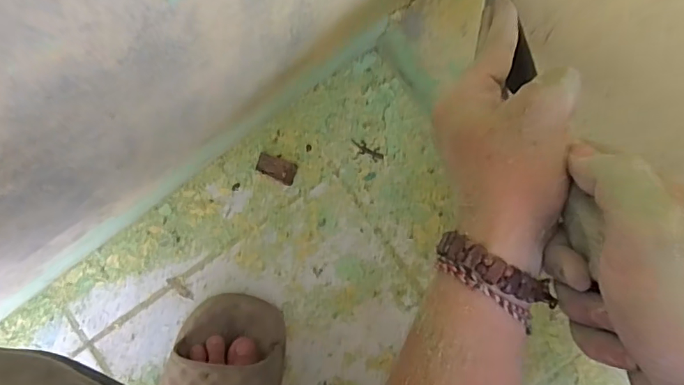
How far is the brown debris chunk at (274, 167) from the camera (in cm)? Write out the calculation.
Edges: (257, 161), (295, 175)
Physical size ≈ 4.1 cm
Apparent size = √((295 - 257)² + (175 - 161)²) = 40 px
Focal length ≈ 490 px
Depth = focal length × physical size / apparent size = 490 × 4.1 / 40 = 50.2 cm
